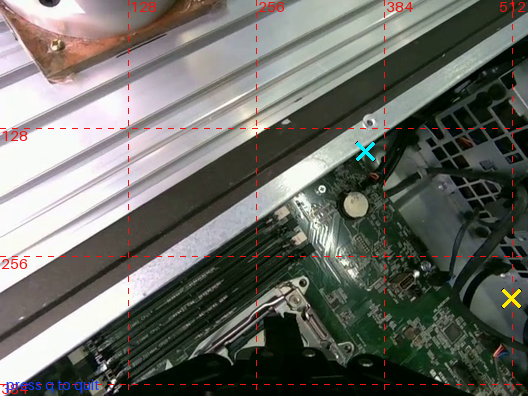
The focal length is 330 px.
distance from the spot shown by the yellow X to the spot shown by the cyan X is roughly 176 millimeters
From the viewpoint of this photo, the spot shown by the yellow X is 275 millimeters away.
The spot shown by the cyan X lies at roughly 278 millimeters from the camera.
